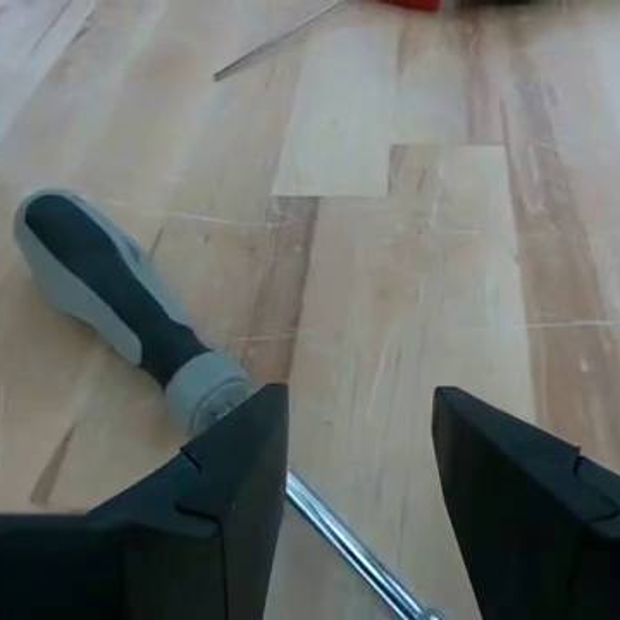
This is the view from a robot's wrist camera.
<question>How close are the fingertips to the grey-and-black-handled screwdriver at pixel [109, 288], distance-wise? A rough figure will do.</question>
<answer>~9 cm</answer>
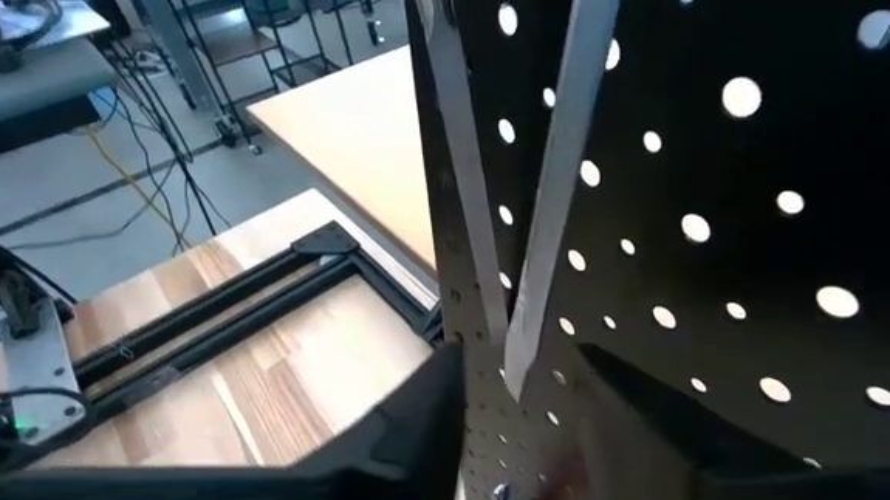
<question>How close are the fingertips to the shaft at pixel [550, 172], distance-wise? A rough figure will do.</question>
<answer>~4 cm</answer>
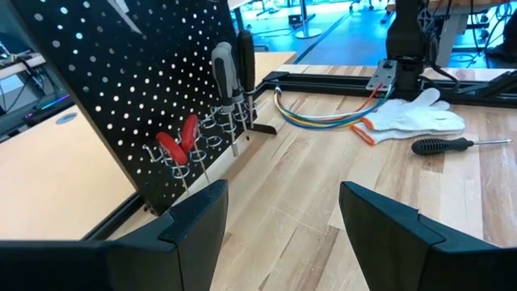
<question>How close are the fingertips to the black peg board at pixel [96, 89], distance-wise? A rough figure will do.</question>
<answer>~30 cm</answer>
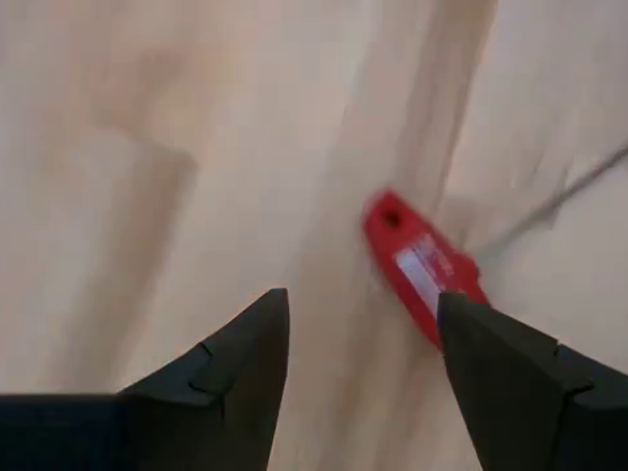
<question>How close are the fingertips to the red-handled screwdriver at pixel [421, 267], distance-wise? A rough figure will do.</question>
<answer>~3 cm</answer>
